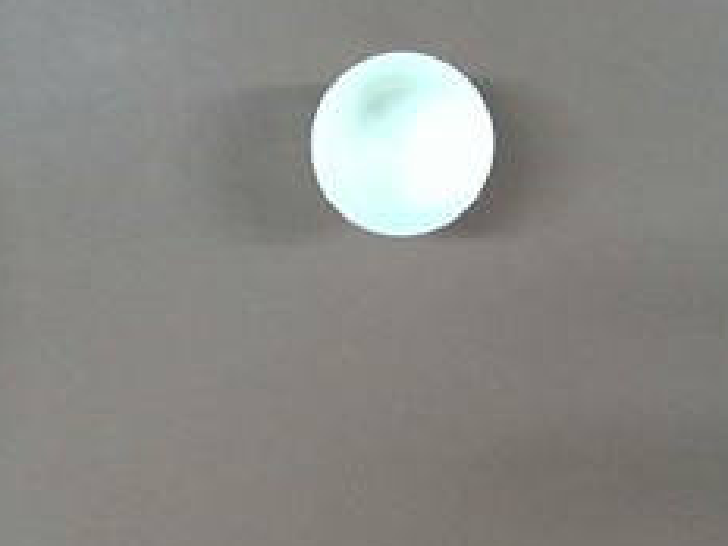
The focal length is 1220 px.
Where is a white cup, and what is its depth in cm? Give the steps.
Location: (403, 130)
Endpoints: (312, 145), (494, 145)
Apparent size = 494 − 312 = 182 px
True size ≈ 7.6 cm
Distance from the camera = focal length × true size / apparent size = 1220 × 7.6 / 182 = 50.9 cm
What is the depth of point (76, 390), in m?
0.62
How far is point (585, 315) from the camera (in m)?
0.60
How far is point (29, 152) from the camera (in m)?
0.60
